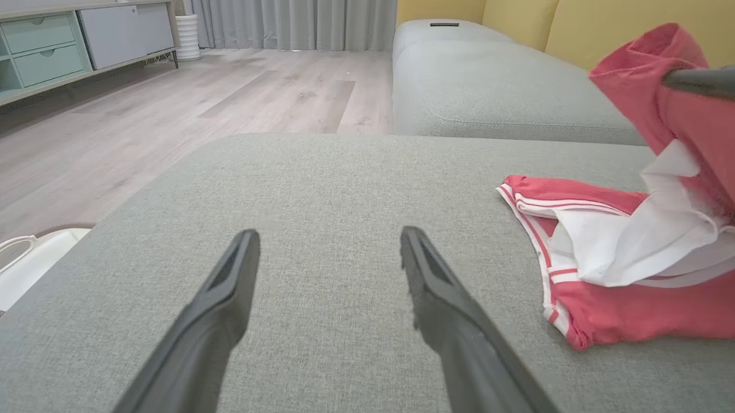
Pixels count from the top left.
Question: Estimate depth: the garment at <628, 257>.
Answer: 0.24 m

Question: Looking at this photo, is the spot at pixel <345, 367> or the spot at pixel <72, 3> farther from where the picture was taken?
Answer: the spot at pixel <72, 3>

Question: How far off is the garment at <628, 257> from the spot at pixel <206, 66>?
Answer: 3.30 m

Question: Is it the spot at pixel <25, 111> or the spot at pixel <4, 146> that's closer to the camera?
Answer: the spot at pixel <4, 146>

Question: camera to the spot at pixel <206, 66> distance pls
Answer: 2.89 m

